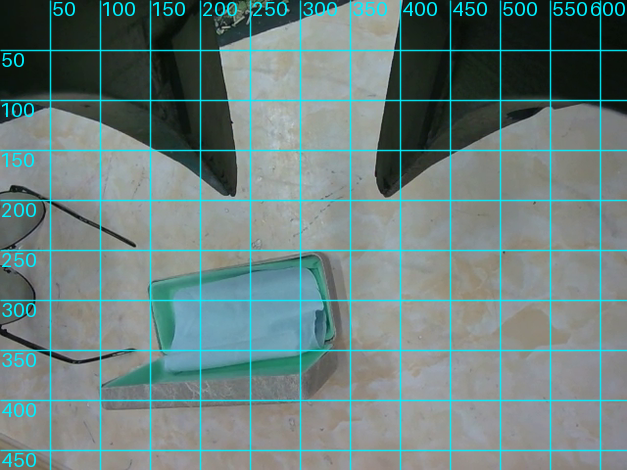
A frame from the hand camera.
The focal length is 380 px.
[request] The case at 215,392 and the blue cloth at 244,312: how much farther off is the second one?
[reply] 0.079 m
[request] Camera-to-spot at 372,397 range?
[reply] 0.280 m
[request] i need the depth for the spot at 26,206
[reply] 0.385 m
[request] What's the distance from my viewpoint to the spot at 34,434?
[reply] 0.409 m
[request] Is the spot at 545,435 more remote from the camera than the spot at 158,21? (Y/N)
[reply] Y
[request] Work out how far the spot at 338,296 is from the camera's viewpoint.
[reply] 0.285 m
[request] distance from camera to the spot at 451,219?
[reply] 0.256 m
